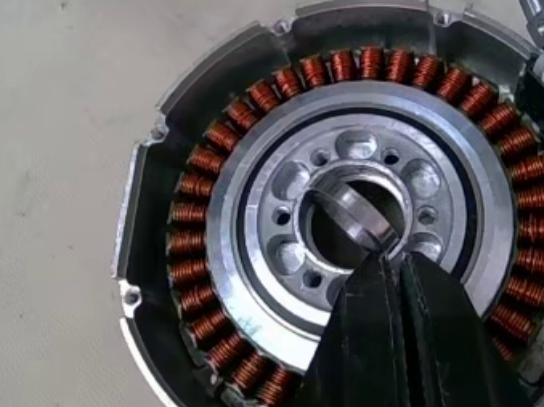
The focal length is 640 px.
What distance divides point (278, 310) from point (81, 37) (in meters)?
0.109

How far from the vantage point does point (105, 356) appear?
0.151 metres

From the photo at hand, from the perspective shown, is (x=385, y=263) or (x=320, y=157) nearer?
(x=385, y=263)

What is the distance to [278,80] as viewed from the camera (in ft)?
0.451

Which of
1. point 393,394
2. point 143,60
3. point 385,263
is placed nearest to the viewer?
point 393,394

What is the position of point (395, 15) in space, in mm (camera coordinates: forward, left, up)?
(131, -26, 40)

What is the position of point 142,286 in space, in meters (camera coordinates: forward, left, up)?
(0.127, 0.025, -0.016)

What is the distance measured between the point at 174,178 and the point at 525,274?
73mm

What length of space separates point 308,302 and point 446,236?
0.028 metres

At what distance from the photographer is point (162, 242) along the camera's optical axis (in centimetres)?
13.4

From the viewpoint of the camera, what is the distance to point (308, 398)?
72 millimetres

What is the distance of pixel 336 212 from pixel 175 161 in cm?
4.1

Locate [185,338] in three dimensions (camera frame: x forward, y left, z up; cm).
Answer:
(12.9, 1.7, -2.7)

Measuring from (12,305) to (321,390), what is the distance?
0.114 metres

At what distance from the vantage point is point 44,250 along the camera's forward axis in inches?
6.49

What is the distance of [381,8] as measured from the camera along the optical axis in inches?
5.15

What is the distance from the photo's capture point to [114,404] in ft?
0.481

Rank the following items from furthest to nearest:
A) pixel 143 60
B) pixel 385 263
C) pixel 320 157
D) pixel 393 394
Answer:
1. pixel 143 60
2. pixel 320 157
3. pixel 385 263
4. pixel 393 394

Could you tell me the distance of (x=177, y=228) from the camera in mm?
134

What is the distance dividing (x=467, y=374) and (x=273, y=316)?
2.15 inches

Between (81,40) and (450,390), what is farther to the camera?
(81,40)

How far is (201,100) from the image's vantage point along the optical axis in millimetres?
139

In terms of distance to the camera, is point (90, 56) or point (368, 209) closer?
point (368, 209)
